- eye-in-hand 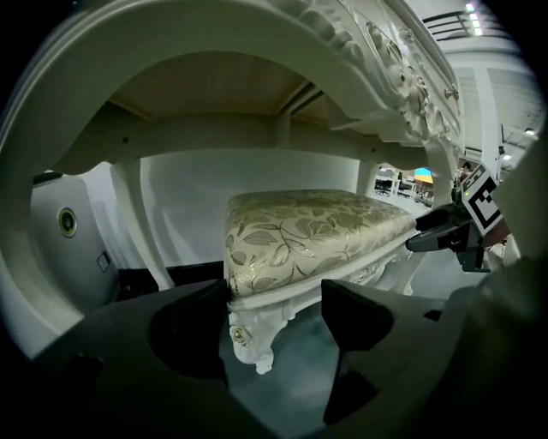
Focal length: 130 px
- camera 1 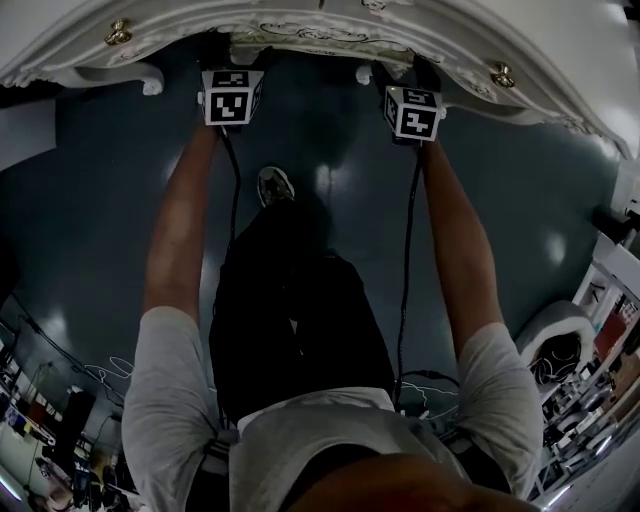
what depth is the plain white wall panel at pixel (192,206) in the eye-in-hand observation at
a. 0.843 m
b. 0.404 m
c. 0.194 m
b
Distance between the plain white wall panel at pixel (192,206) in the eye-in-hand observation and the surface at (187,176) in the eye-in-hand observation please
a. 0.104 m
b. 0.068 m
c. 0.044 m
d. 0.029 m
a
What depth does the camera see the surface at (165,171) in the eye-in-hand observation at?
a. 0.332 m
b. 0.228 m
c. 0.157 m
a
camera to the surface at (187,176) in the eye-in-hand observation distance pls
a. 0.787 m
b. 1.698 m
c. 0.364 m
c
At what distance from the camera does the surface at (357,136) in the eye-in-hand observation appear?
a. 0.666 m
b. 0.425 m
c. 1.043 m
b
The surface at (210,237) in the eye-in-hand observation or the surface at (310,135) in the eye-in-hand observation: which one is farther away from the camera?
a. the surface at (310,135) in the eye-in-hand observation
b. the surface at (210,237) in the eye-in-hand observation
b
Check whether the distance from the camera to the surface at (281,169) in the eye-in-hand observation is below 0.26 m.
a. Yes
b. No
b
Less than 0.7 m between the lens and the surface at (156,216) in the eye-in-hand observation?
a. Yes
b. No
a
